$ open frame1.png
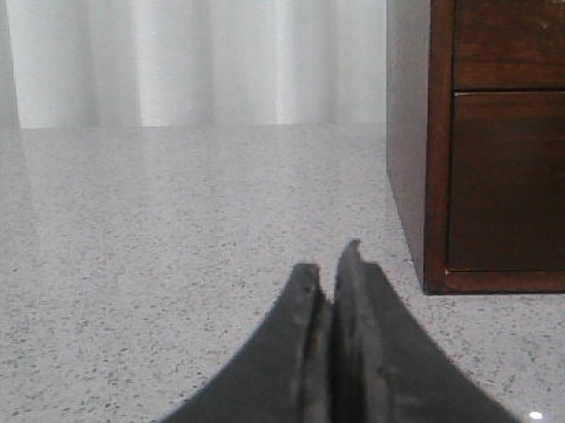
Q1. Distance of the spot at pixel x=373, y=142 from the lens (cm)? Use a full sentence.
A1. The camera's distance to the spot at pixel x=373, y=142 comes out to 70.6 centimeters.

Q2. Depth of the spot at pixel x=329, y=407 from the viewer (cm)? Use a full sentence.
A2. The image puts the spot at pixel x=329, y=407 at a depth of 8.9 centimeters.

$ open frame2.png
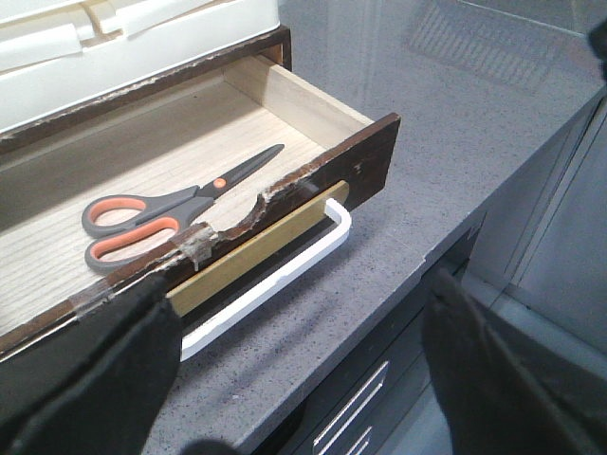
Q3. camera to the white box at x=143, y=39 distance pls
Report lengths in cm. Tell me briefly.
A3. The white box at x=143, y=39 sits 33.6 centimeters from the camera.

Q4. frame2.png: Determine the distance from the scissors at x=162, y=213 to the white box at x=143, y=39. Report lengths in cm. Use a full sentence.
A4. The estimated distance from the white box at x=143, y=39 to the scissors at x=162, y=213 is 13.0 centimeters.

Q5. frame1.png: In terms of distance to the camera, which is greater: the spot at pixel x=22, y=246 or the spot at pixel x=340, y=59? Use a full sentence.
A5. For the spot at pixel x=22, y=246 versus the spot at pixel x=340, y=59, the deeper object is the spot at pixel x=340, y=59.

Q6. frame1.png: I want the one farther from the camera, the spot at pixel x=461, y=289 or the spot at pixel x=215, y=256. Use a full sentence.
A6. Out of the spot at pixel x=461, y=289 and the spot at pixel x=215, y=256, the one further from the camera is the spot at pixel x=215, y=256.

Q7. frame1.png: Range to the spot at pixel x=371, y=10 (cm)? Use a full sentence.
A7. The z-distance from the camera to the spot at pixel x=371, y=10 is 74.7 centimeters.

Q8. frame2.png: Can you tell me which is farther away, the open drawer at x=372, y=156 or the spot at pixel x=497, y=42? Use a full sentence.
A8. Of the open drawer at x=372, y=156 and the spot at pixel x=497, y=42, the one farther from the camera is the spot at pixel x=497, y=42.

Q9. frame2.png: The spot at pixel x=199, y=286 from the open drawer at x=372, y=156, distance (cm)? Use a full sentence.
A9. Taking depth into account, the spot at pixel x=199, y=286 and the open drawer at x=372, y=156 are 16.4 centimeters apart.

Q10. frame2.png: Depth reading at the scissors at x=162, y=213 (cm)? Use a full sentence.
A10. The scissors at x=162, y=213 have a depth from the camera of 36.7 centimeters.

